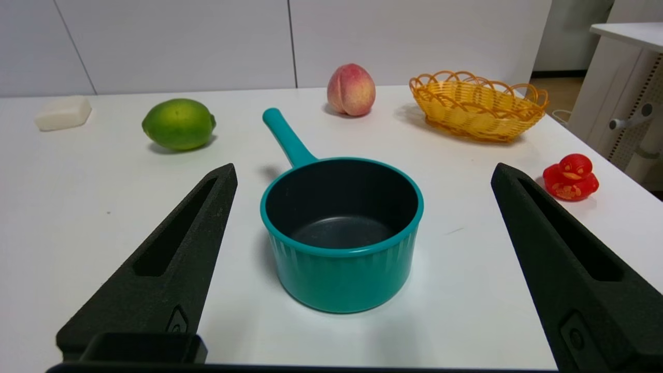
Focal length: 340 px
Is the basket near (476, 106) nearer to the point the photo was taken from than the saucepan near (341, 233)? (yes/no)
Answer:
no
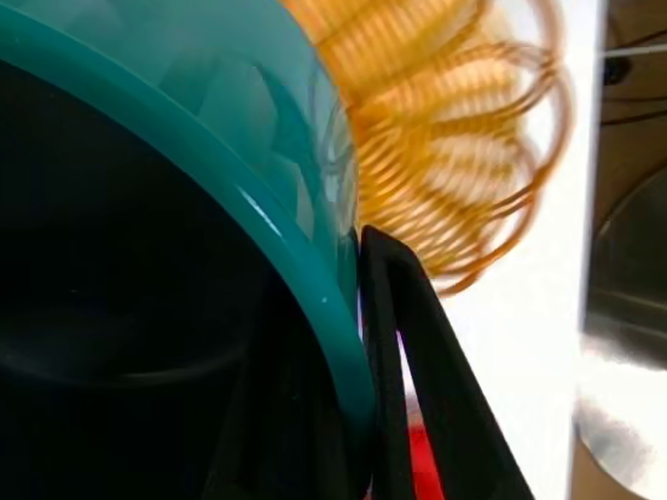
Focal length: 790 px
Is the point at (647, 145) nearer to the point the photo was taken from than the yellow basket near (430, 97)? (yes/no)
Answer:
no
